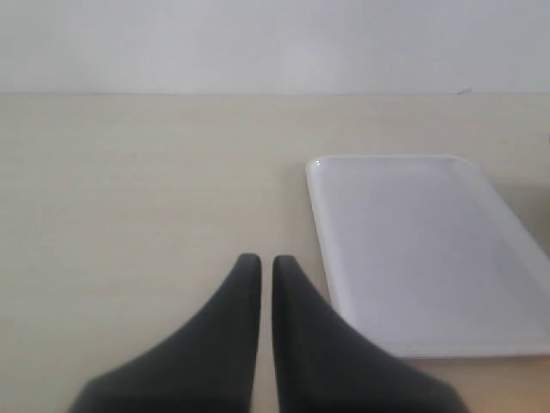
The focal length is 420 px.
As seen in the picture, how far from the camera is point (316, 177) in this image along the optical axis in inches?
18.59

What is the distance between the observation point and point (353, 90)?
67.0cm

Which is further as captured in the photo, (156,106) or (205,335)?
(156,106)

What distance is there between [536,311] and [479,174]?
193mm

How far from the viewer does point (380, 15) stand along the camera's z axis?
0.600 m

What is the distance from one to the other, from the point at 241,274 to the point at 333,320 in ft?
0.093

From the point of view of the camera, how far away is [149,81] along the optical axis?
637 mm

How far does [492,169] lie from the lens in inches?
19.74

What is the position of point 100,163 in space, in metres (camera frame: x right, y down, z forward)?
(-0.198, -0.027, 0.487)

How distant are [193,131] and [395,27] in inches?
12.83

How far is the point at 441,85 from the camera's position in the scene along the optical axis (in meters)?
0.675

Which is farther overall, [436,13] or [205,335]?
[436,13]

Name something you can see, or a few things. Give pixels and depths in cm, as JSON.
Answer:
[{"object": "white tray", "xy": [413, 258], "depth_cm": 37.6}]

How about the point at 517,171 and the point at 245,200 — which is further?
the point at 517,171

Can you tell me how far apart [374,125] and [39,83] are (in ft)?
1.613

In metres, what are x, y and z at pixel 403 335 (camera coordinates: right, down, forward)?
(0.096, 0.108, 0.312)

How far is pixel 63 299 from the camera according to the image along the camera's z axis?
32.9 centimetres

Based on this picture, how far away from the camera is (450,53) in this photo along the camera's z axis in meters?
0.643
